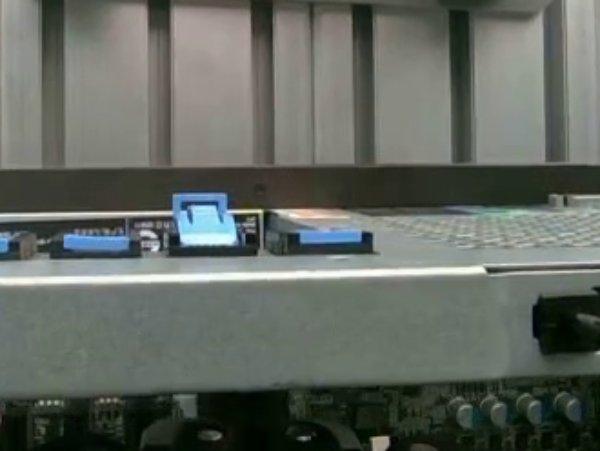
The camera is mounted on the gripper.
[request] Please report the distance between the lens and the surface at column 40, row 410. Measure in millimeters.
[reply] 241 mm.
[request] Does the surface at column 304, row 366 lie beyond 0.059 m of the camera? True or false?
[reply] True.
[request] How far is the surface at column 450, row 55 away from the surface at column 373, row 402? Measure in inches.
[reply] 5.4 in.
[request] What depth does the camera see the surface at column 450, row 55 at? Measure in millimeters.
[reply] 289 mm.
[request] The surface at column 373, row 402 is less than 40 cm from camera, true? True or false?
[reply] True.
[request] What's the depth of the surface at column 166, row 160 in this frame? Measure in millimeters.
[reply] 265 mm.
